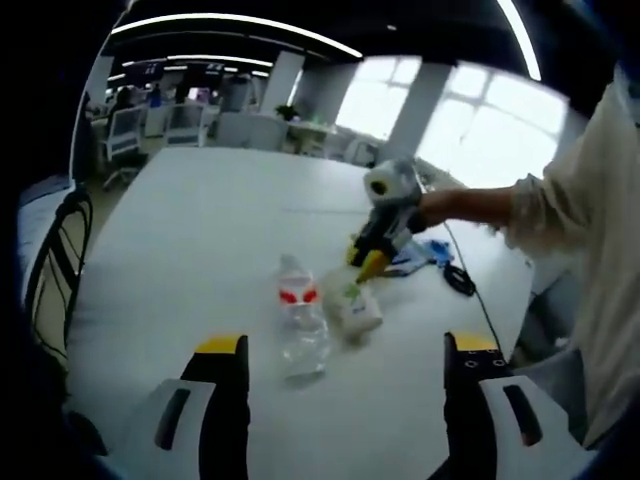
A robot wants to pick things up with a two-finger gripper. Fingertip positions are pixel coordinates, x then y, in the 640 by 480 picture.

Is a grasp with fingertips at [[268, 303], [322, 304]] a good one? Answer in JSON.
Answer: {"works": true}

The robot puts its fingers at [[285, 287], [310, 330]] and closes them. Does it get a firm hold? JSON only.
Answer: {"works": false, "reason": "too_narrow"}

